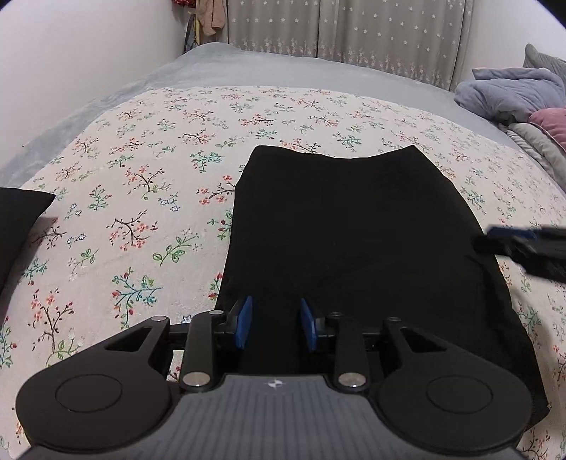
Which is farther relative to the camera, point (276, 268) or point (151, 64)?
point (151, 64)

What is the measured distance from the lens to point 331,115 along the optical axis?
425mm

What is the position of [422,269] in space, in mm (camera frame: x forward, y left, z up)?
(180, -112, -21)

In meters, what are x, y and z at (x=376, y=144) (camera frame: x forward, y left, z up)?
(0.361, -0.152, 0.148)

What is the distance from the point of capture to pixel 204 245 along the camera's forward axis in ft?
0.676

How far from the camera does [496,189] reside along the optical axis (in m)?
0.314

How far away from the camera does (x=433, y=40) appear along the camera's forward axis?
1417 mm

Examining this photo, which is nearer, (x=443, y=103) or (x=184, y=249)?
(x=184, y=249)

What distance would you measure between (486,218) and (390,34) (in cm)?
218.2

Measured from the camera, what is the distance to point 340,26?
152.0 cm

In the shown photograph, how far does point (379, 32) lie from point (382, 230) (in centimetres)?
226.4

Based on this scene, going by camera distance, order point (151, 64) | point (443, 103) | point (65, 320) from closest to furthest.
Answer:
point (65, 320)
point (443, 103)
point (151, 64)

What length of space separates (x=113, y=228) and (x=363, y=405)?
0.792ft

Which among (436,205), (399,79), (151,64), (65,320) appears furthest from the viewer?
(151,64)

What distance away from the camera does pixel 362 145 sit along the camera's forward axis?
0.355 meters

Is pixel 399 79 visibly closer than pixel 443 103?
No

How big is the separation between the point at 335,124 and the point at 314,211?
0.844ft

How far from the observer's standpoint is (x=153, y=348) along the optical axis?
7.2 cm

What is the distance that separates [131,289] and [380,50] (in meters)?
2.376

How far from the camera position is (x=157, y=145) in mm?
330

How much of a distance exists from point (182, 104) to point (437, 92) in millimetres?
1162

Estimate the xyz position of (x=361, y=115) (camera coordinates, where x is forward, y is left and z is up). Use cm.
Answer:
(44.3, -16.2, 24.1)

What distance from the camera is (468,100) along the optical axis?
0.758 meters
